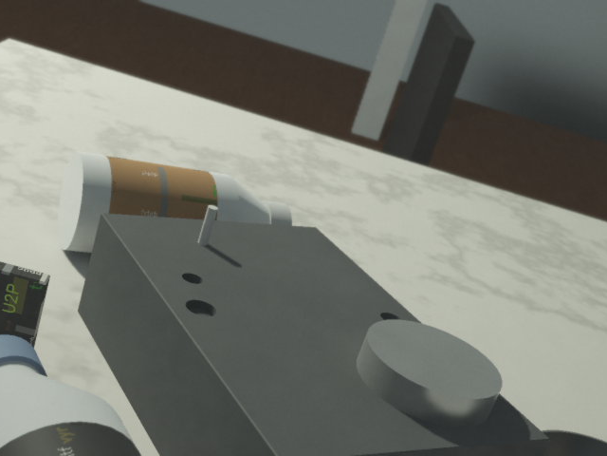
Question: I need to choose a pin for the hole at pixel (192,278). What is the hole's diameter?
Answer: about 0.9 centimetres

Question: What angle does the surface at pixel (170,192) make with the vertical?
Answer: about 49°

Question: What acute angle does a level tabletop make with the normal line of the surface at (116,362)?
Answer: about 0°

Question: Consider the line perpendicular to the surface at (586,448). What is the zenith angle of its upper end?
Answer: about 64°

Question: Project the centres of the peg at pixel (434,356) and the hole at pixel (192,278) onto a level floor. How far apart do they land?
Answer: about 10.2 centimetres

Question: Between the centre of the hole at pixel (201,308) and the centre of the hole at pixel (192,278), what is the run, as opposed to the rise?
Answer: about 2.5 centimetres

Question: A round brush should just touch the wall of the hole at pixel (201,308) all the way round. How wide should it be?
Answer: about 1.3 centimetres

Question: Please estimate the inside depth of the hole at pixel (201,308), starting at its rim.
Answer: about 0.4 centimetres

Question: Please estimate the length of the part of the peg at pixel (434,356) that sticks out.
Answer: about 1.3 centimetres

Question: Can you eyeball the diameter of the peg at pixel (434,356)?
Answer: about 5.3 centimetres

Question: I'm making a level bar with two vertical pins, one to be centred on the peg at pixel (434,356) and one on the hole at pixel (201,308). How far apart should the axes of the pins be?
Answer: about 9.0 centimetres

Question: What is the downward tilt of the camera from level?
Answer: about 20°

